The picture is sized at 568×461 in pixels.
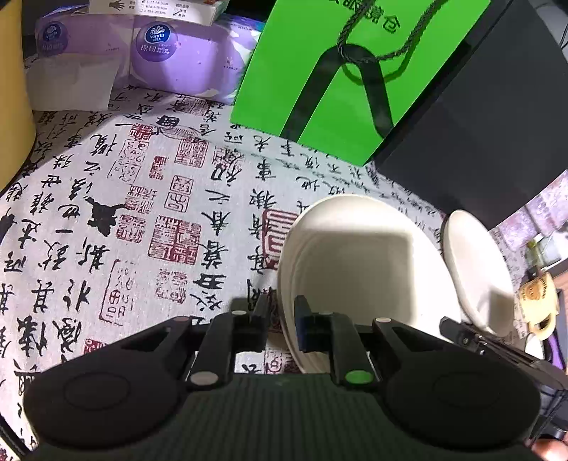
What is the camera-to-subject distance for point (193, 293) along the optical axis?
164 millimetres

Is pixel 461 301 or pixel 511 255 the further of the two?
pixel 511 255

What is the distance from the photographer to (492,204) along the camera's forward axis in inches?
12.68

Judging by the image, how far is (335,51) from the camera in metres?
0.198

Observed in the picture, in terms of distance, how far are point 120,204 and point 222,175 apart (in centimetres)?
9.0

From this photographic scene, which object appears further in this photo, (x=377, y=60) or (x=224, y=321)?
(x=377, y=60)

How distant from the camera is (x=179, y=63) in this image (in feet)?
0.717

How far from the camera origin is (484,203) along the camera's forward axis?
32.6 cm

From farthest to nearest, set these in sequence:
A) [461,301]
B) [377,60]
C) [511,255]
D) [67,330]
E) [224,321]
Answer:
[511,255]
[461,301]
[377,60]
[67,330]
[224,321]

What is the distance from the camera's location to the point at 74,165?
0.167m

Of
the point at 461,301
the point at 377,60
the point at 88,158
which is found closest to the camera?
the point at 88,158

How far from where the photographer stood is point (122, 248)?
0.158 m

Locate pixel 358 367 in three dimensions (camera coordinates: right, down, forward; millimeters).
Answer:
(20, 35, 63)

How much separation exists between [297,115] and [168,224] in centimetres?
17.4

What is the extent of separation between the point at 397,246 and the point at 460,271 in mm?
162

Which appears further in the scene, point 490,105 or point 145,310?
point 490,105

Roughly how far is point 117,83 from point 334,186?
272 millimetres

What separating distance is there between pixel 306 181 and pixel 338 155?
82mm

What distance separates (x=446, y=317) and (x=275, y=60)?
28.6 centimetres

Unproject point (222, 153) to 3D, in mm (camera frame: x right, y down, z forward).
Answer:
(-55, -75, 228)

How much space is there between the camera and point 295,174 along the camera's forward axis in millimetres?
250

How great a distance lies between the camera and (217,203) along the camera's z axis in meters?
0.208

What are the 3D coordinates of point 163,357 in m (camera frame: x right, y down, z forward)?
(-0.034, 0.034, 0.063)
